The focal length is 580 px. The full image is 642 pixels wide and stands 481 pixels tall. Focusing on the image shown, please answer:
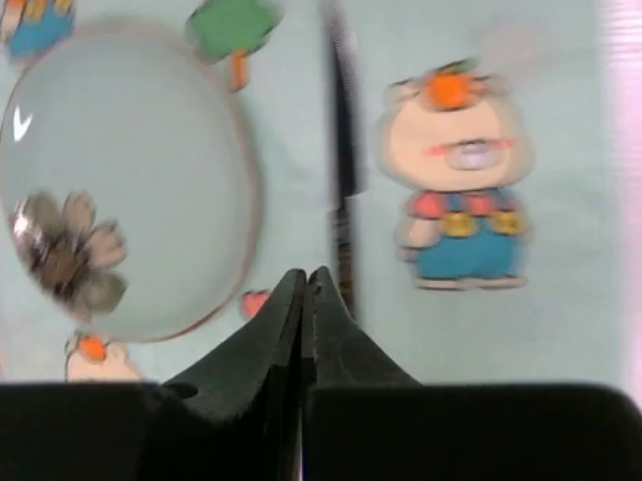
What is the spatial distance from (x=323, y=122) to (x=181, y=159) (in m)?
0.10

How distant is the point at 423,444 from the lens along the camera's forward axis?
32 mm

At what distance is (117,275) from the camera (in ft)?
1.29

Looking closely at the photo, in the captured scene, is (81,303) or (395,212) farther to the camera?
(81,303)

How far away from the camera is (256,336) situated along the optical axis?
100mm

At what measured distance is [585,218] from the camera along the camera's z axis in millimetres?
288

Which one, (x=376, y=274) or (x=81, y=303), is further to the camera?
(x=81, y=303)

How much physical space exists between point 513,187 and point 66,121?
0.944ft

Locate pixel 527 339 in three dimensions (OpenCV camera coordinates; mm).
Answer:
(110, 52, 310)

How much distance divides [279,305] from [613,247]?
228 mm

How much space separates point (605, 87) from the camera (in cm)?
27.3

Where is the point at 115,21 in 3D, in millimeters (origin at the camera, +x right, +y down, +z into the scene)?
(-129, -138, 359)

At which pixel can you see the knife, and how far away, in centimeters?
(337, 171), 32.7 centimeters

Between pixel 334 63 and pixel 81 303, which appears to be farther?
pixel 81 303

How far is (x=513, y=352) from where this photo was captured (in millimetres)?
314

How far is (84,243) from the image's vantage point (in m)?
0.40

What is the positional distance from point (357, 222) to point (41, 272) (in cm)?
23.6

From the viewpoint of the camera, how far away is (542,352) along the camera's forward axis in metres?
0.31
